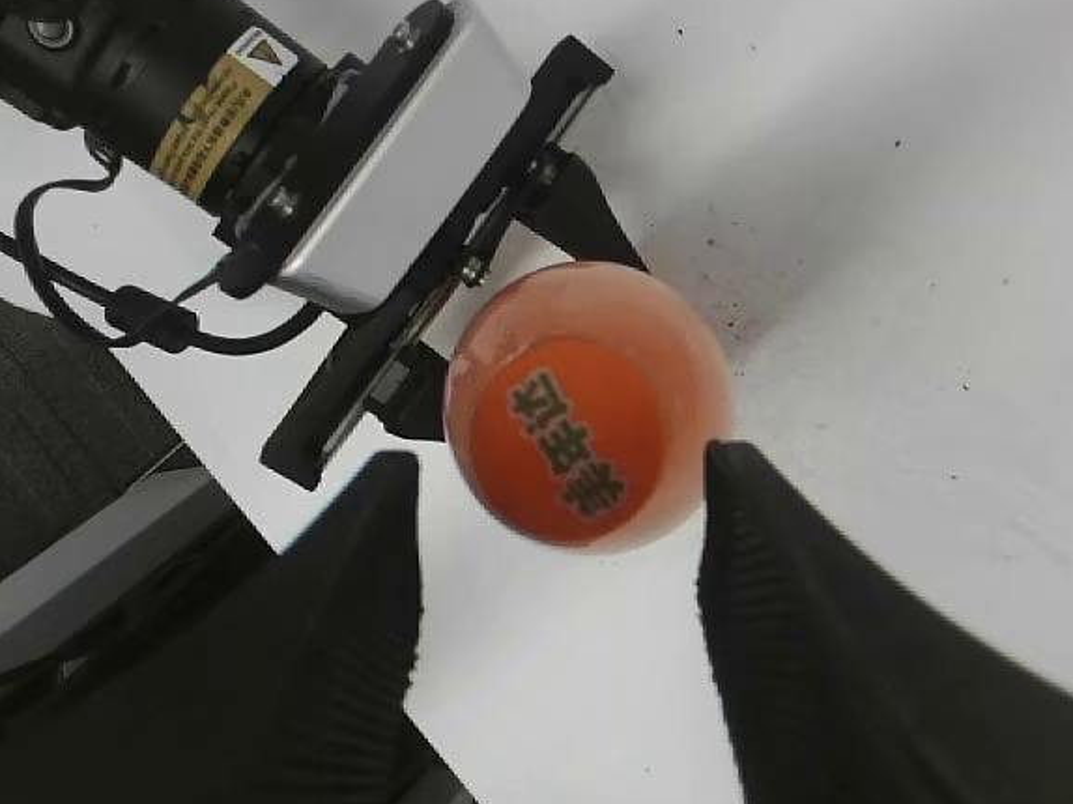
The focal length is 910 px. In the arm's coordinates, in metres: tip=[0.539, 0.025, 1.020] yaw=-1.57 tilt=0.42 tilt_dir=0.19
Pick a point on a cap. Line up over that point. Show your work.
Cap: pixel (571, 442)
Spot straight below the gripper: (566, 501)
Gap right in the picture ≈ 0.000 m
Gap up in the picture ≈ 0.008 m
Picture right, in the arm's axes = (cos(yaw), sin(yaw)) = (cos(-1.57), sin(-1.57)) = (0.001, -1.000)
Picture up, in the arm's axes = (-sin(yaw), cos(yaw)) = (1.000, 0.001)
Move = gap right * picture right + gap up * picture up = 0.000 * (0.001, -1.000) + 0.008 * (1.000, 0.001) = (0.008, 0.000) m
Target = tip + move = (0.539, 0.025) + (0.008, 0.000) = (0.547, 0.025) m
Length of the move = sqrt(0.008^2 + 0.000^2) = 0.008 m
Already lined up (within 0.02 m)? 0.008 < 0.02, so yes
